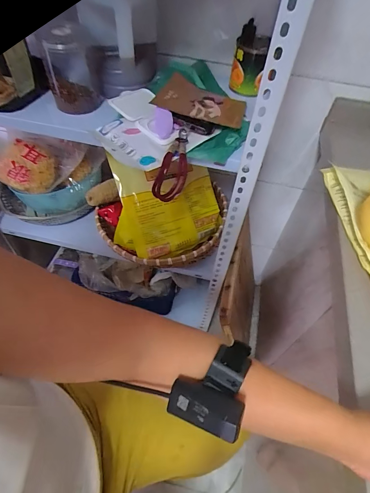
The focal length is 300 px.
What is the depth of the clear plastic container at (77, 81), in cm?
53.1
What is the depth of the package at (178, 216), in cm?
74.5
